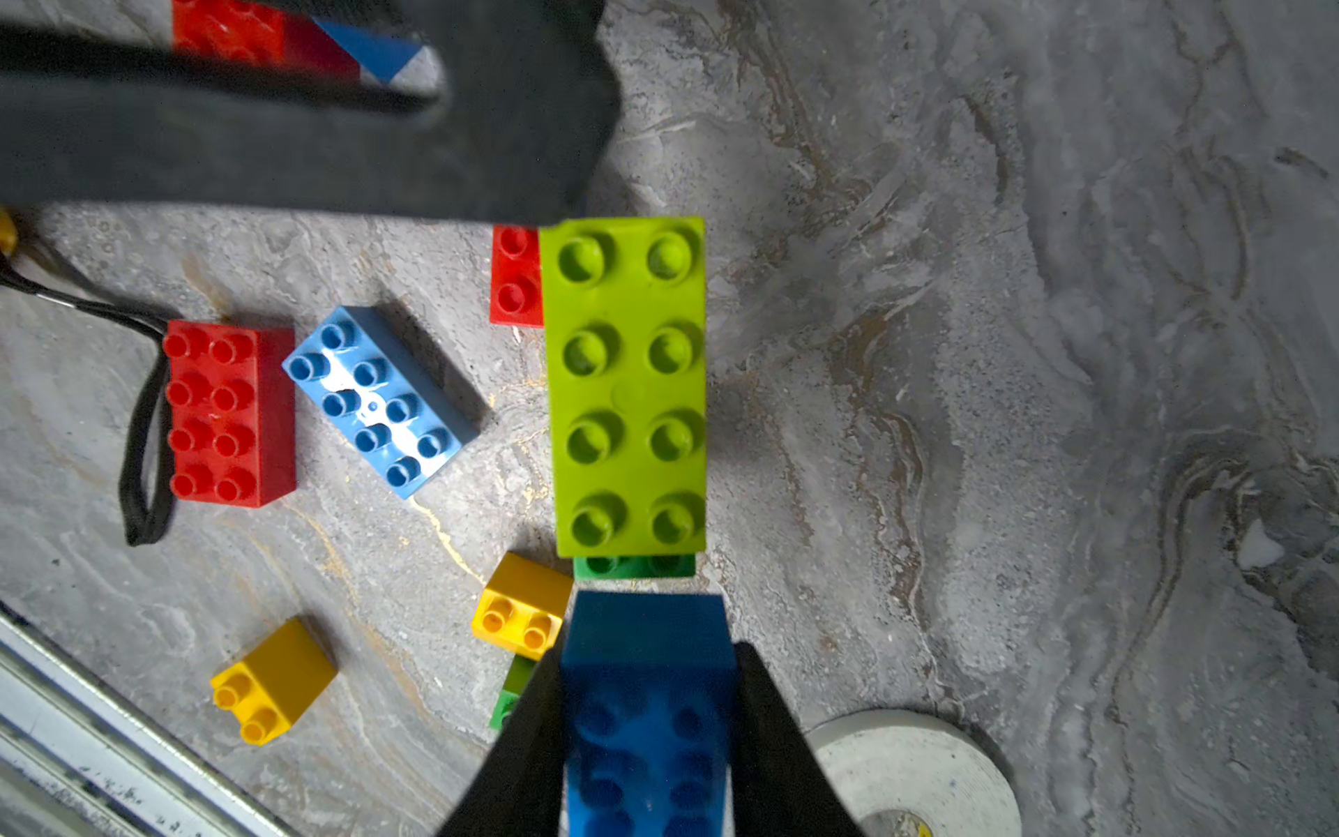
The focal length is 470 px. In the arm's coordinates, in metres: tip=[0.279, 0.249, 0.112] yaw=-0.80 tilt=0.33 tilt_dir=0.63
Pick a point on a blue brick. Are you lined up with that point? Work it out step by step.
Blue brick: at (646, 674)
Spot straight below the gripper: (652, 677)
Gap right in the picture ≈ -0.002 m
Gap up in the picture ≈ 0.008 m
Picture right, in the arm's axes = (cos(yaw), sin(yaw)) = (cos(-0.80), sin(-0.80)) = (0.697, -0.717)
Picture up, in the arm's axes = (-sin(yaw), cos(yaw)) = (0.717, 0.697)
Move = gap right * picture right + gap up * picture up = -0.002 * (0.697, -0.717) + 0.008 * (0.717, 0.697) = (0.004, 0.007) m
Target = tip + move = (0.279, 0.249) + (0.004, 0.007) = (0.283, 0.256) m
Length of the move = sqrt(0.004^2 + 0.007^2) = 0.008 m
Lined up (within 0.02 m)? 0.008 < 0.02, so yes
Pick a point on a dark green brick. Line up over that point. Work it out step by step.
Dark green brick: at (632, 566)
Spot straight below the gripper: (652, 677)
Gap right in the picture ≈ -0.003 m
Gap up in the picture ≈ 0.014 m
Picture right, in the arm's axes = (cos(yaw), sin(yaw)) = (cos(-0.80), sin(-0.80)) = (0.697, -0.717)
Picture up, in the arm's axes = (-sin(yaw), cos(yaw)) = (0.717, 0.697)
Move = gap right * picture right + gap up * picture up = -0.003 * (0.697, -0.717) + 0.014 * (0.717, 0.697) = (0.008, 0.012) m
Target = tip + move = (0.279, 0.249) + (0.008, 0.012) = (0.287, 0.261) m
Length of the move = sqrt(0.008^2 + 0.012^2) = 0.014 m
Lined up to begin with (within 0.02 m)? 0.014 < 0.02, so yes
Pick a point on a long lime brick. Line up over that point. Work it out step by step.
Long lime brick: at (625, 385)
Spot straight below the gripper: (652, 677)
Gap right in the picture ≈ -0.005 m
Gap up in the picture ≈ 0.055 m
Picture right, in the arm's axes = (cos(yaw), sin(yaw)) = (cos(-0.80), sin(-0.80)) = (0.697, -0.717)
Picture up, in the arm's axes = (-sin(yaw), cos(yaw)) = (0.717, 0.697)
Move = gap right * picture right + gap up * picture up = -0.005 * (0.697, -0.717) + 0.055 * (0.717, 0.697) = (0.036, 0.042) m
Target = tip + move = (0.279, 0.249) + (0.036, 0.042) = (0.315, 0.291) m
Length of the move = sqrt(0.036^2 + 0.042^2) = 0.055 m
Lined up to begin with (within 0.02 m)? 0.055 >= 0.02, so no
